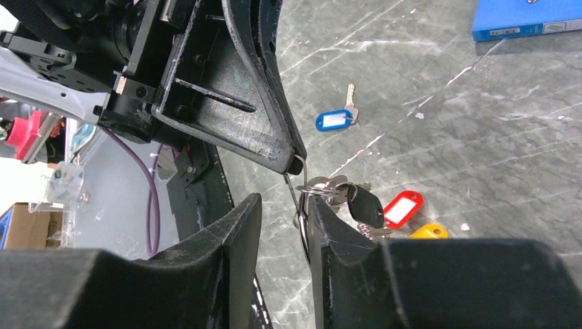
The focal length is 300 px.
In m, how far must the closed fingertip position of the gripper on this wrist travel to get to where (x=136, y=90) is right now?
0.10

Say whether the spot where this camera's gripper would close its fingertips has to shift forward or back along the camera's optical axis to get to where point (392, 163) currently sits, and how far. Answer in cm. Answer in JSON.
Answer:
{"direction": "forward", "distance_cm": 14.6}

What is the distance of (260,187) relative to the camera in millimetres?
393

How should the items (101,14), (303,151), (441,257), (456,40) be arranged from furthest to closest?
(456,40) > (101,14) > (303,151) > (441,257)

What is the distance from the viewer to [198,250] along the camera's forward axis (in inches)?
3.06

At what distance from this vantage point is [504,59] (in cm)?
26.0

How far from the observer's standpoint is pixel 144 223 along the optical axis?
1.763 ft

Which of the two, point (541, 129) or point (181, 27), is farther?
point (541, 129)

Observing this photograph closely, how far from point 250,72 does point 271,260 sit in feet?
0.84

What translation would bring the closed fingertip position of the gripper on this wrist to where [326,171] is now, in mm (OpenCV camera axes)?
(40, -9, 189)

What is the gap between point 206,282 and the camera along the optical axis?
2.32 inches

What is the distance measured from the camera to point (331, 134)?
0.35 m

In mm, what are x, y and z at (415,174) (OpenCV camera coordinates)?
(112, 11, 278)

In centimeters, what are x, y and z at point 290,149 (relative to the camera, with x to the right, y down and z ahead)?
(-0.3, -0.7, 14.0)

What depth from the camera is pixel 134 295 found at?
0.129 feet

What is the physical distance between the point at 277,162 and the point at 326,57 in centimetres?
28.4

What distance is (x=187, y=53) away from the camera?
15.9 cm

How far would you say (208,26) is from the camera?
0.530 feet

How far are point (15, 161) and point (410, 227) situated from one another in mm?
1684

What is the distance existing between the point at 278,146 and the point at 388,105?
20.9cm

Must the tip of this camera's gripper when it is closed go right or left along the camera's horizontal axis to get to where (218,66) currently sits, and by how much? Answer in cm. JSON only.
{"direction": "left", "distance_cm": 3.7}

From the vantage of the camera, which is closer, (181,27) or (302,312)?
(181,27)

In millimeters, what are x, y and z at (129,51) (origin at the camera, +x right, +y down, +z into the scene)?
(-108, -72, 190)

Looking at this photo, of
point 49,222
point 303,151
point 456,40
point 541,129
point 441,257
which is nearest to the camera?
point 441,257

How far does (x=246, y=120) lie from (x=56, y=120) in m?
1.32

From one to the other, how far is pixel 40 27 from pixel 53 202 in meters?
0.79

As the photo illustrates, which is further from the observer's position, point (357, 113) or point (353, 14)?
point (353, 14)
